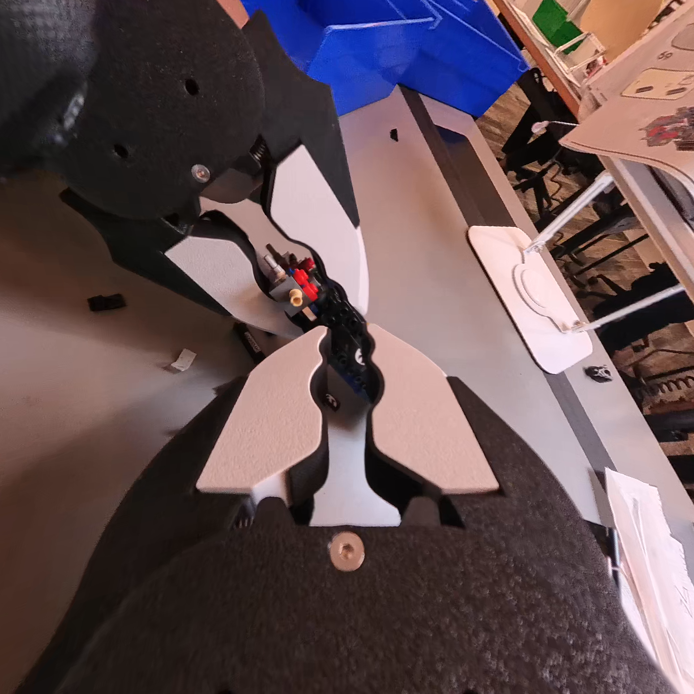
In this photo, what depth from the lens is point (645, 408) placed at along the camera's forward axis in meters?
1.978

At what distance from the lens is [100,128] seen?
0.088m

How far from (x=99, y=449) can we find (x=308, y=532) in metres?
0.160

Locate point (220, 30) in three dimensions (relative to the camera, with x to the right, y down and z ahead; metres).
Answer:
(-0.036, -0.089, 0.082)

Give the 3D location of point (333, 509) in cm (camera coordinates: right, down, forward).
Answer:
(-0.9, 10.8, 19.3)

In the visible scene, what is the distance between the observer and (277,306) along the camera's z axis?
0.489 ft

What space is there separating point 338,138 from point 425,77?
21.83 inches

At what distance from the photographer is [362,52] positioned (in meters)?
0.293

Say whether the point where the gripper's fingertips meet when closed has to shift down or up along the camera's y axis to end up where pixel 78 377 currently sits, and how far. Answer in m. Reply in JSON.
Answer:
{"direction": "down", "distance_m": 0.025}

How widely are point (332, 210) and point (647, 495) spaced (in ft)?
1.610

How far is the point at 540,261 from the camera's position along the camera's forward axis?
46.3 cm

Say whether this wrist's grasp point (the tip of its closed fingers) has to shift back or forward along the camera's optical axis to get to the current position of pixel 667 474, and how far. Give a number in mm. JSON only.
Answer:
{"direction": "forward", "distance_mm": 256}

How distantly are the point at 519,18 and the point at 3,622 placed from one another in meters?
2.414

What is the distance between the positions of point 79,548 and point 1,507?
38mm

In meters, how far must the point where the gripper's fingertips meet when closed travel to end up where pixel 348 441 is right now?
0.106

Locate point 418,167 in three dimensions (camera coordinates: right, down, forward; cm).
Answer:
(10.2, -25.7, 41.7)

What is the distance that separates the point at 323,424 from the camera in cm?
7.8

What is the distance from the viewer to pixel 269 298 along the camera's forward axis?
0.145 metres

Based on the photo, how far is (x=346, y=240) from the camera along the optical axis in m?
0.135

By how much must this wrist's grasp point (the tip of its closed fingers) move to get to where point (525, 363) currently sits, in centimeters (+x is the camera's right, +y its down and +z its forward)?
(21.5, 2.8, 20.7)

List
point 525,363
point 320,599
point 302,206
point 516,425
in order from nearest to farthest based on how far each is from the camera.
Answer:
1. point 320,599
2. point 302,206
3. point 516,425
4. point 525,363

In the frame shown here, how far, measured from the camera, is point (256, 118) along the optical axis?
9.6 cm

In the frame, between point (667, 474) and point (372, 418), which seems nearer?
point (372, 418)

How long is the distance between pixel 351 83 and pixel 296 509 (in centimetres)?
42.4

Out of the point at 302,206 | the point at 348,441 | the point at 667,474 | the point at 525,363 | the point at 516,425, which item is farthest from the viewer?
the point at 667,474

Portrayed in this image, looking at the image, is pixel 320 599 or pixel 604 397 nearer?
pixel 320 599

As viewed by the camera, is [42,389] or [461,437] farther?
[42,389]
